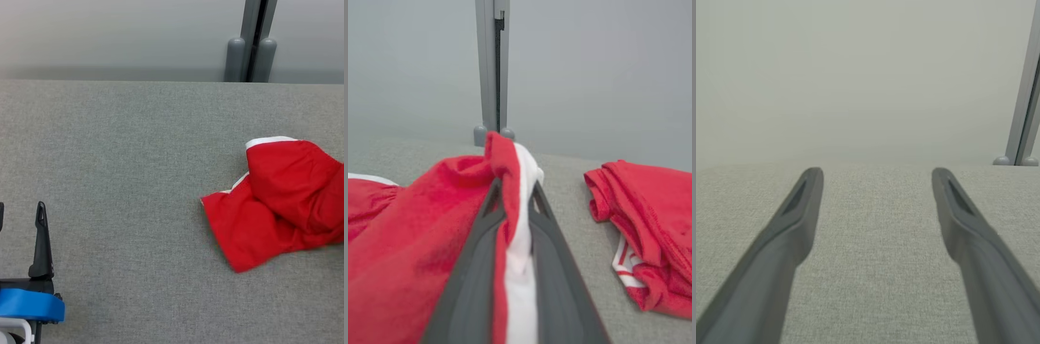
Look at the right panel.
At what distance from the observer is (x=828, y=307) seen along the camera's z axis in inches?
8.55

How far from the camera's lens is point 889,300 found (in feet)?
0.71

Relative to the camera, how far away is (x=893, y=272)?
24.0 centimetres

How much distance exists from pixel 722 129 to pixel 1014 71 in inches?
28.11

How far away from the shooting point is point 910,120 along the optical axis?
2.178 feet

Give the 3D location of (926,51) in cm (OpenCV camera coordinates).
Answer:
(12.6, -25.6, 58.4)

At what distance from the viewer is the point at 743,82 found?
0.67m

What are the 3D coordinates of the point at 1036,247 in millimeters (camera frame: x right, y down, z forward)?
(154, 70, 250)

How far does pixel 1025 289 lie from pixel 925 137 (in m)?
0.64

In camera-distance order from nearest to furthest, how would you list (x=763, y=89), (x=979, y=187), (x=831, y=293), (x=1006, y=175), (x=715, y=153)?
(x=831, y=293) < (x=979, y=187) < (x=1006, y=175) < (x=763, y=89) < (x=715, y=153)

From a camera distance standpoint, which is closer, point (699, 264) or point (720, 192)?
point (699, 264)

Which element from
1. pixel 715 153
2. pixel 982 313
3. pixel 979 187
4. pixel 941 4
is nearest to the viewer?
pixel 982 313

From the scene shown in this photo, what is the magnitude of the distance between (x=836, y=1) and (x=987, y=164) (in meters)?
0.51

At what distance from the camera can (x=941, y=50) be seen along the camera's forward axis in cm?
57.9

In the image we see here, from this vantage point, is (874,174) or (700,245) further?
(874,174)

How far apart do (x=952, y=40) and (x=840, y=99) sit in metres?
0.28

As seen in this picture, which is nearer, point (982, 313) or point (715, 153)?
point (982, 313)

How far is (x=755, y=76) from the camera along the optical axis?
65.8cm

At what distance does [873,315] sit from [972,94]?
54.6 cm

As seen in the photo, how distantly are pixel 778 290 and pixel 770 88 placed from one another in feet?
2.20

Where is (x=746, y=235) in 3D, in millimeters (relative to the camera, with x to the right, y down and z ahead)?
(-120, 63, 293)

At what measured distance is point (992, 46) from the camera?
0.56 meters

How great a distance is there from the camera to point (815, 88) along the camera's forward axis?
655mm
